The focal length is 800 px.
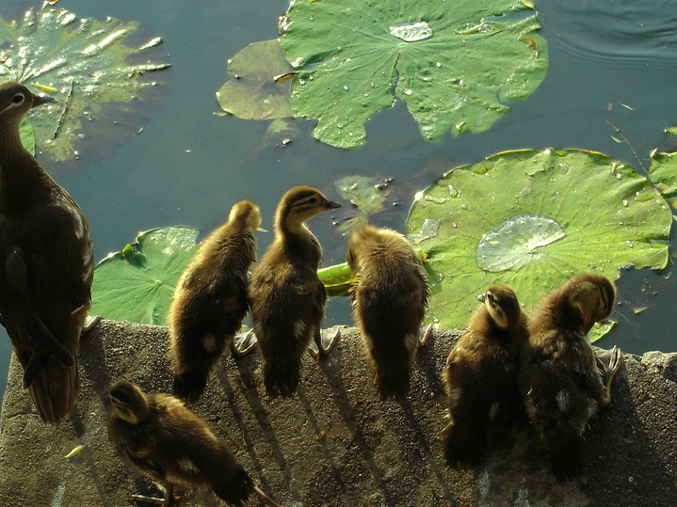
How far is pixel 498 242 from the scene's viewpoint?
17.1ft

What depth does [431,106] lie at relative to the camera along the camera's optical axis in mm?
5933

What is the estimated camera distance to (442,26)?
6.38m

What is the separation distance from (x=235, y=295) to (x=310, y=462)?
36.6 inches

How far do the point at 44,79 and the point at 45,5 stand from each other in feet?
3.58

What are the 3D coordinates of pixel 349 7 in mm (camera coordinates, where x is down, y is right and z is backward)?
(-2029, 93, -6604)

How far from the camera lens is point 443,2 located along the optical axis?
6519 mm

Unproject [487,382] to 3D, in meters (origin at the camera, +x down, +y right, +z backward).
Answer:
(0.60, 0.69, -3.70)

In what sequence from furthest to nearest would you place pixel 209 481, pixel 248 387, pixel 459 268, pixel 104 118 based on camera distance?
pixel 104 118 → pixel 459 268 → pixel 248 387 → pixel 209 481

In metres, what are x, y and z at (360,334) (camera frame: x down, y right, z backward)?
(0.43, 0.11, -4.23)

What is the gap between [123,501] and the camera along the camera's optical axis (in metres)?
3.89

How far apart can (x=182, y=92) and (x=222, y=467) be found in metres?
3.91

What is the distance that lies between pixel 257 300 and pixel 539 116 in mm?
3010

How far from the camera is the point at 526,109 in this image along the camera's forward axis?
19.8ft

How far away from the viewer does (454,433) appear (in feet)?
12.0

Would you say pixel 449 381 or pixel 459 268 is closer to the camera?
pixel 449 381

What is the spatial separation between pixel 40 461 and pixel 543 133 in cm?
402

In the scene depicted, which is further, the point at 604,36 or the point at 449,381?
the point at 604,36

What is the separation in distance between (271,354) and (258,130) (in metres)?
2.74

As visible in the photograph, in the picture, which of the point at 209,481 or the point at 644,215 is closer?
the point at 209,481

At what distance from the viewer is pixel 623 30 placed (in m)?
6.56

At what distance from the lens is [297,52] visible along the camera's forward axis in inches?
252

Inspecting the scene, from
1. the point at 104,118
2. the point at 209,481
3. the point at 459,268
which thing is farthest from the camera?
the point at 104,118
